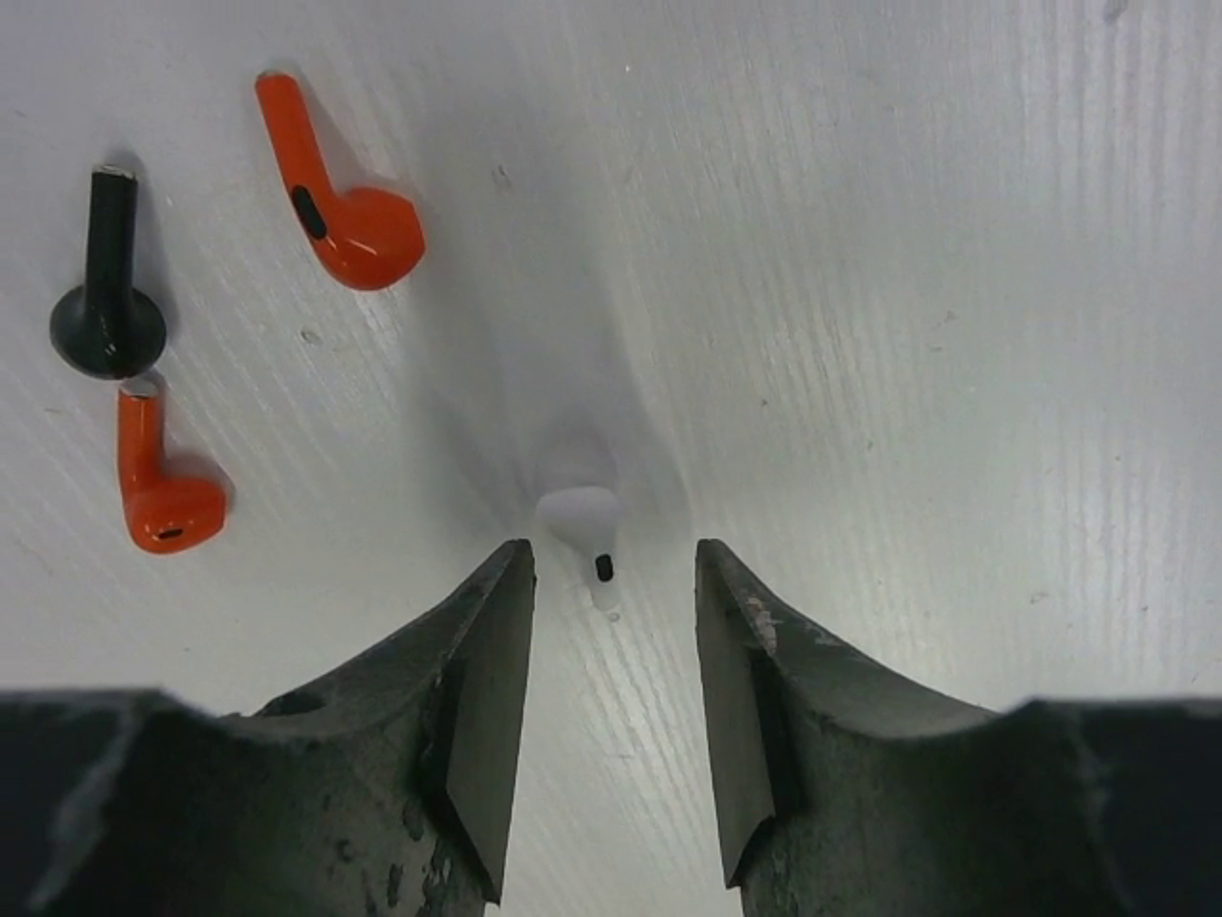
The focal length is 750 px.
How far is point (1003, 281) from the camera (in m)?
0.135
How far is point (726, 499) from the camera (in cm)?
15.5
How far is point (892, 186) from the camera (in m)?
0.125
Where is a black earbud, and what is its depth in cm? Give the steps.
Pixel: (107, 329)
Edges: (107, 167), (107, 377)
Size in pixels = 377 − 167 = 210 px
Actual size ≈ 3.2 cm
Depth = focal length × actual size / size in pixels = 750 × 3.2 / 210 = 11.4 cm
